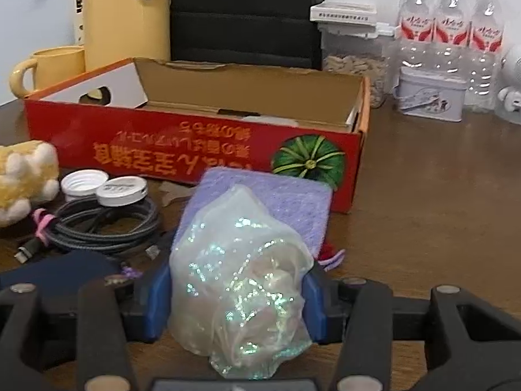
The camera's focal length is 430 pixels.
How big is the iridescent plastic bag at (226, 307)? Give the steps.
Physical size ≈ 4.9 cm
Opposite edges: (188, 349), (296, 232)
Size in pixels = sqrt((296 - 188)^2 + (349 - 232)^2) = 159 px
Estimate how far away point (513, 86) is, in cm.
61.4
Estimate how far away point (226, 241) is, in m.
0.12
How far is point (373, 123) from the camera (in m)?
0.57
